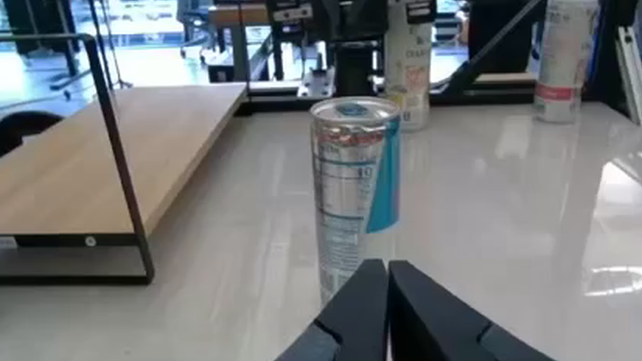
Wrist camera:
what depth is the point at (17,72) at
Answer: 156 inches.
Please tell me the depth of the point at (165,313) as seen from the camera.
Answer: 14 inches.
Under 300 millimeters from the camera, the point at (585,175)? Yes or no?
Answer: No.
